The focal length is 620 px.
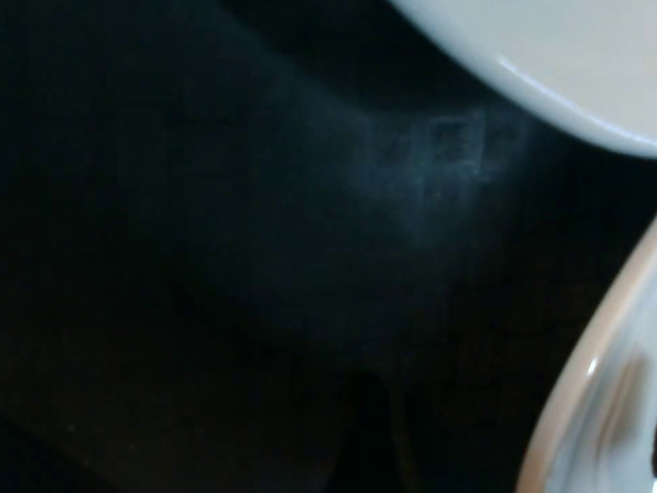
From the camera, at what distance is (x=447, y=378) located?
0.128 metres

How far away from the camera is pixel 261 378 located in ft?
0.381

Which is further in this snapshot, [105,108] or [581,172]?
[581,172]

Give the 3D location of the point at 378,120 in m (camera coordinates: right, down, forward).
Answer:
(0.009, -0.022, 0.108)

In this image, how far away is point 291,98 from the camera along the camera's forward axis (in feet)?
0.338

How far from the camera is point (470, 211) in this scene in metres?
0.119

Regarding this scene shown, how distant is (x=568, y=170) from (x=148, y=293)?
0.082 meters

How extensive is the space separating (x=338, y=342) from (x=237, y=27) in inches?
2.33

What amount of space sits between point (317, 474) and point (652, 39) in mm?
97

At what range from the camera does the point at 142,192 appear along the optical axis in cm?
10.1

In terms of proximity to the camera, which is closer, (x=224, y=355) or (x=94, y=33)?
(x=94, y=33)

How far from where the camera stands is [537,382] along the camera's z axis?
5.29 inches

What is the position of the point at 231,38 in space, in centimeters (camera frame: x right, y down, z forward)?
(-1.5, -3.2, 9.7)

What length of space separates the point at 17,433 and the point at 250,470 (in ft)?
0.141

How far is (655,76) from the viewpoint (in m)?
0.099

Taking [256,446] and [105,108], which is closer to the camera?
[105,108]

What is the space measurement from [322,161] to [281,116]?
1.1 cm

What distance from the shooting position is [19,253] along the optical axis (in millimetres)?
98

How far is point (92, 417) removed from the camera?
10.9 centimetres

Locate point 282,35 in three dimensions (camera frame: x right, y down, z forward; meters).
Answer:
(-0.007, -0.033, 0.099)
